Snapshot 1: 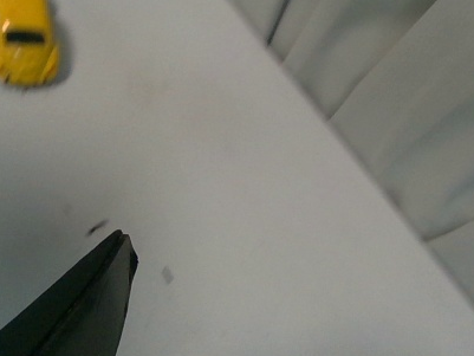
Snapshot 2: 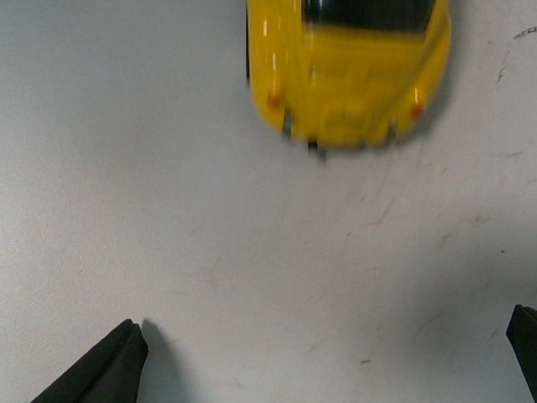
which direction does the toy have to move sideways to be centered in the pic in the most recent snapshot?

left

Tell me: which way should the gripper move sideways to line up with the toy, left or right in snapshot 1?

left

